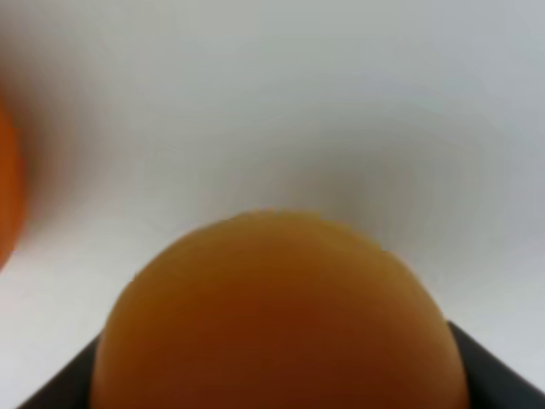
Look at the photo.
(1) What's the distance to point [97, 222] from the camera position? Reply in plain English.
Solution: Estimated at 14.4 cm.
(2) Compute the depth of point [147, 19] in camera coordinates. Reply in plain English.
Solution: Estimated at 12.7 cm.
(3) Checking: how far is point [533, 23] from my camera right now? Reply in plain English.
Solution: Somewhere near 12.5 cm.
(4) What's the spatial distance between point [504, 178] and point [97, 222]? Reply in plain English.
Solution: Looks like 9.8 cm.
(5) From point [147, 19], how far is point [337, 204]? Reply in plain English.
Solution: It's about 6.1 cm.
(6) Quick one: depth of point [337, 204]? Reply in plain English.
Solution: 14.1 cm from the camera.
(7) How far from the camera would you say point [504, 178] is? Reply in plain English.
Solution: 13.7 cm.
